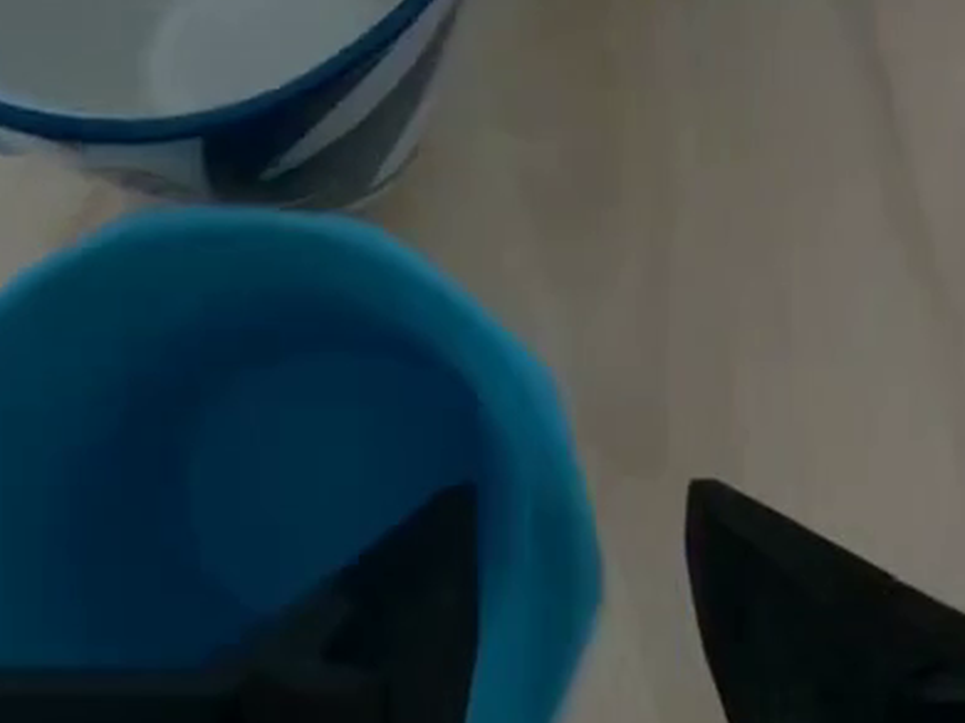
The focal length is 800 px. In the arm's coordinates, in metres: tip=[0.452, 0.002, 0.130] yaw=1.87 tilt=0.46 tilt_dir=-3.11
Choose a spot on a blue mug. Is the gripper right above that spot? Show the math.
Blue mug: pixel (196, 526)
Spot straight below the gripper: (596, 523)
Error right in the picture ≈ -0.068 m
Error up in the picture ≈ -0.004 m
Picture right, in the arm's axes = (cos(yaw), sin(yaw)) = (cos(1.87), sin(1.87)) = (-0.295, 0.956)
Picture up, in the arm's axes = (-sin(yaw), cos(yaw)) = (-0.956, -0.295)
Move = error right * picture right + error up * picture up = -0.068 * (-0.295, 0.956) + (-0.004) * (-0.956, -0.295) = (0.024, -0.064) m
Goal = tip + move = (0.452, 0.002) + (0.024, -0.064) = (0.476, -0.062) m
Distance to move = sqrt(0.024^2 + (-0.064)^2) = 0.068 m
Lined up (within 0.02 m)? 0.068 >= 0.02, so no
